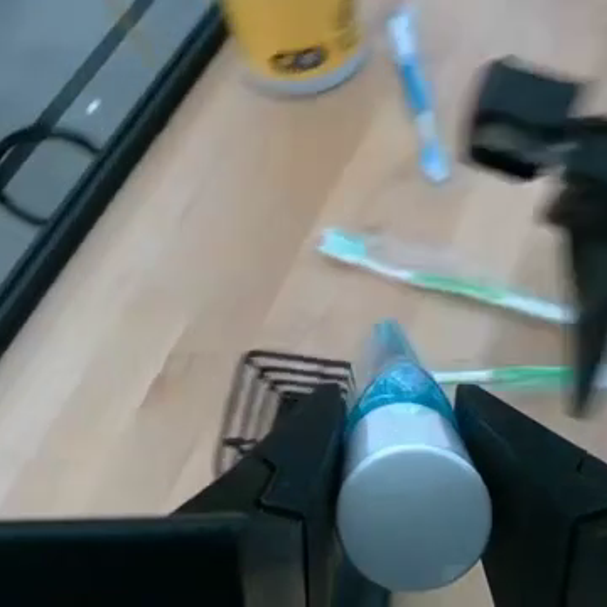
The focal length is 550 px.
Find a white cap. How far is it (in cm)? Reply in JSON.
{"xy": [413, 506], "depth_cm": 7.4}
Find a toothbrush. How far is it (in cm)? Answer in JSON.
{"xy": [413, 90], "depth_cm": 42.0}
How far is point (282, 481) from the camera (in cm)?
6.7
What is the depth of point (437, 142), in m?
0.402
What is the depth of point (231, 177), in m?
0.412
